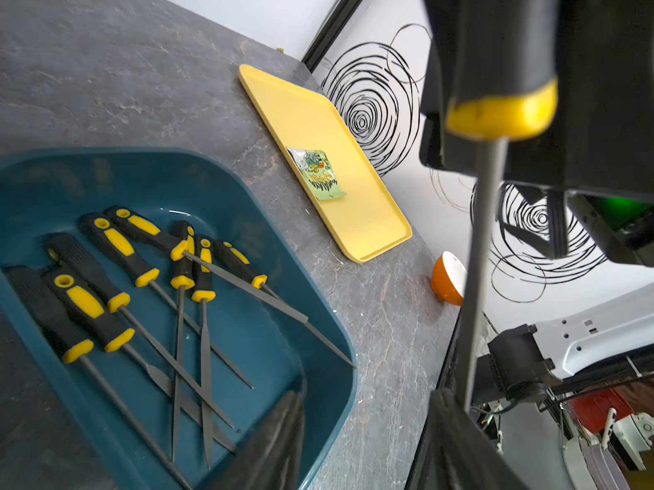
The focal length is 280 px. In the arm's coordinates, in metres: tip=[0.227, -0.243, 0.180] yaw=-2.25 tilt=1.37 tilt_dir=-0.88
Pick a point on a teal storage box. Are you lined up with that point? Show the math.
Teal storage box: at (35, 186)
Going straight down, the gripper lands at: (183, 477)
Gap right in the image ≈ -0.156 m
Gap up in the image ≈ 0.118 m
Image right, in the arm's axes = (cos(yaw), sin(yaw)) = (cos(-2.25), sin(-2.25)) = (-0.628, -0.778)
Image up, in the arm's axes = (-sin(yaw), cos(yaw)) = (0.778, -0.628)
Move = gap right · image right + gap up · image up = -0.156 · (-0.628, -0.778) + 0.118 · (0.778, -0.628) = (0.190, 0.047) m
Target = tip + move = (0.227, -0.243) + (0.190, 0.047) = (0.417, -0.196) m
Length of the move = √(0.190² + 0.047²) = 0.196 m
Lined up (within 0.02 m)? 0.196 ≥ 0.02, so no
